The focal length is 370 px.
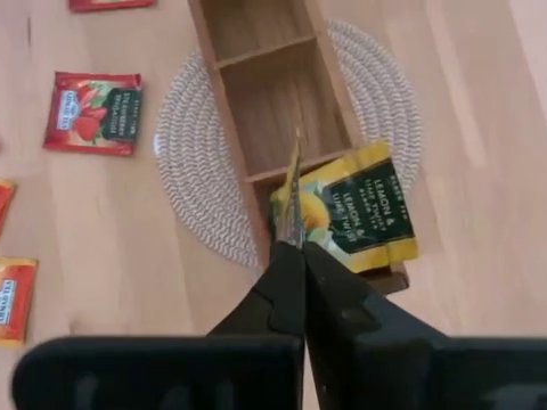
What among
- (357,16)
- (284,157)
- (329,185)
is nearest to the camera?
(329,185)

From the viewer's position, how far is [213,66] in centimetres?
23.3

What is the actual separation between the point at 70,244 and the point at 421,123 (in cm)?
28.2

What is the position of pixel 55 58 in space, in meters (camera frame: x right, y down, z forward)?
(-0.182, -0.122, 0.297)

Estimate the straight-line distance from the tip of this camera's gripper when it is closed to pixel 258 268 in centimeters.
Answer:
16.2

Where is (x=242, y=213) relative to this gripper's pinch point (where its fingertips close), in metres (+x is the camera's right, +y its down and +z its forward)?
(-0.029, -0.012, 0.161)

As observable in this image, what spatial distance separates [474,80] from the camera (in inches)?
11.02

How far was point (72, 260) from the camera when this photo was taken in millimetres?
277

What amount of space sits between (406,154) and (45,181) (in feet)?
0.919

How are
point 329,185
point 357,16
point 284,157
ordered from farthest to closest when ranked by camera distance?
point 357,16
point 284,157
point 329,185

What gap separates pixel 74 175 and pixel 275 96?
0.557ft

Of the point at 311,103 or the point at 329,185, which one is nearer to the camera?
the point at 329,185

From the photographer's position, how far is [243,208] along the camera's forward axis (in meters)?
0.270

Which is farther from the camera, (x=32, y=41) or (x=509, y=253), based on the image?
(x=32, y=41)

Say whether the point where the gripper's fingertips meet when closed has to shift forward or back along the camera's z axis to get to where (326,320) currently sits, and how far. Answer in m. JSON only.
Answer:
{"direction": "back", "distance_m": 0.038}

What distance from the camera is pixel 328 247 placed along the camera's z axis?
0.210 metres

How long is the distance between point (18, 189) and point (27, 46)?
123 millimetres

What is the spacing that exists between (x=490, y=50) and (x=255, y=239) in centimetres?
23.0

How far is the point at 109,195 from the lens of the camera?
28.2cm

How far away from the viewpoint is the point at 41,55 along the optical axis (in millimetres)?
297

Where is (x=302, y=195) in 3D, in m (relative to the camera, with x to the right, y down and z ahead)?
(0.017, -0.006, 0.217)

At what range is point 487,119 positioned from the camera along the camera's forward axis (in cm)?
27.6

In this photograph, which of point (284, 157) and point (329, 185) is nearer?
point (329, 185)

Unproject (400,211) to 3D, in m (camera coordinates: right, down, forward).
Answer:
(0.066, 0.003, 0.196)

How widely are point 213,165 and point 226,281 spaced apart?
0.286 ft

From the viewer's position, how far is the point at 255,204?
0.222 meters

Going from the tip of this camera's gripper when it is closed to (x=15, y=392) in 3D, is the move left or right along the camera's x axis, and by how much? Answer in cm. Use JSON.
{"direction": "left", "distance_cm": 3.0}
